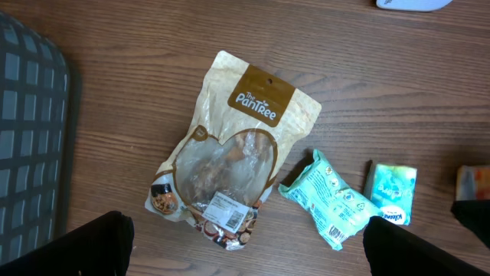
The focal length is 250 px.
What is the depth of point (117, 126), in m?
0.345
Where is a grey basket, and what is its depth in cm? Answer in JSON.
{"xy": [34, 71], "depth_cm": 24.8}
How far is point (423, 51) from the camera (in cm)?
32.9
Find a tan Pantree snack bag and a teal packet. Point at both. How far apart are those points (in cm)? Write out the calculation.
Tan Pantree snack bag: at (256, 114), depth ≈ 30.5 cm
Teal packet: at (341, 210), depth ≈ 31.0 cm
Offset in the image plane ≈ 16.0 cm
Depth offset = 31.0 - 30.5 = 0.5 cm
Straight-line distance = sqrt(offset in the image plane^2 + depth offset^2) = sqrt(16.0^2 + 0.5^2) = 16.0 cm
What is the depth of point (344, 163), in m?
0.335
